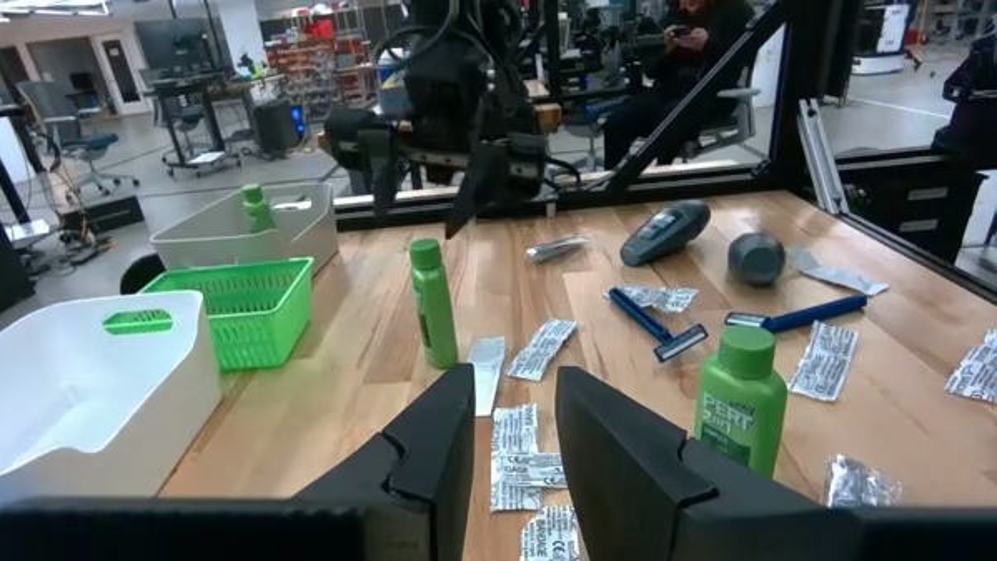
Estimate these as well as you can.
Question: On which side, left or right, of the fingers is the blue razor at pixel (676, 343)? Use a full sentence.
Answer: The lateral correction needed for the blue razor at pixel (676, 343) is to the right.

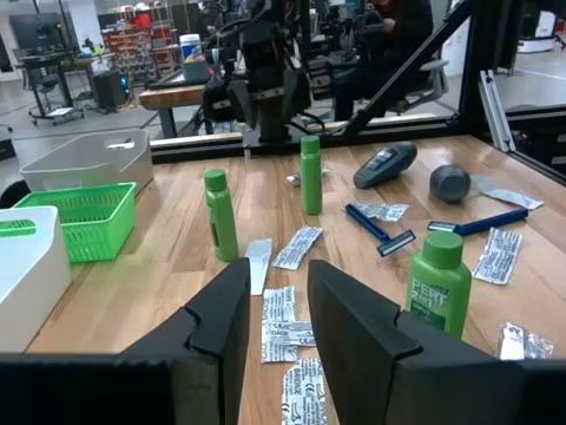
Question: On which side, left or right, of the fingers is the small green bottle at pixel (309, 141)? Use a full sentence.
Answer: The lateral correction needed for the small green bottle at pixel (309, 141) is to the right.

